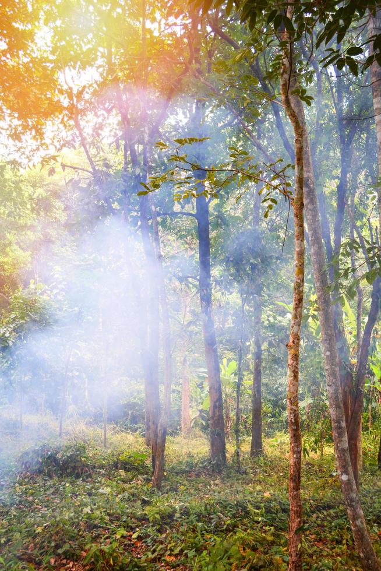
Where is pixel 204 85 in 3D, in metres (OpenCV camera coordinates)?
(0.25, -3.72, 6.78)

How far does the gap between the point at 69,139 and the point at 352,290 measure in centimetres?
822

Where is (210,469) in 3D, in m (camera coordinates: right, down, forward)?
(0.50, 4.57, 9.07)

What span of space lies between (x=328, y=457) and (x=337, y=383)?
6.81 metres

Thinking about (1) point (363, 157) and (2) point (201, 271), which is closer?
(1) point (363, 157)

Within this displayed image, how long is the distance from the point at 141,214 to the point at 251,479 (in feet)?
21.4

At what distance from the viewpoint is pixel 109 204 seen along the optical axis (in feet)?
30.0

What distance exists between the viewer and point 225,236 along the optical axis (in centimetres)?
1001

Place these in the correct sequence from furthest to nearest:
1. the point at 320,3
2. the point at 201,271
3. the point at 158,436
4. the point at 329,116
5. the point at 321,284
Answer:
the point at 201,271 → the point at 329,116 → the point at 158,436 → the point at 321,284 → the point at 320,3

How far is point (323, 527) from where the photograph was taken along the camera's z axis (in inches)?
198

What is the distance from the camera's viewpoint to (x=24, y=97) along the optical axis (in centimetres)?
921

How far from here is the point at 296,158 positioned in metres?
3.11

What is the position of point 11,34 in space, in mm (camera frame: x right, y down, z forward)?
(-4181, -5887, 8547)

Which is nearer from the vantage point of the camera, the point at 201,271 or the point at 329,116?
the point at 329,116

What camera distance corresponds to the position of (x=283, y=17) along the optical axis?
1999mm

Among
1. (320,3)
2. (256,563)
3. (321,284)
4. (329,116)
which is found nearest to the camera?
(320,3)

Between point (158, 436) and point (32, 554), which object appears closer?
point (32, 554)

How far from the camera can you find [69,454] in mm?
8391

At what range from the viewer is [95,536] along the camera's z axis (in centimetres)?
463

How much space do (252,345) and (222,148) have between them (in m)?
5.59

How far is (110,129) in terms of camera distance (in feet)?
33.9

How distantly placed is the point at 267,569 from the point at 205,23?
26.2ft

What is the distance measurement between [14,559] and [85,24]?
993cm
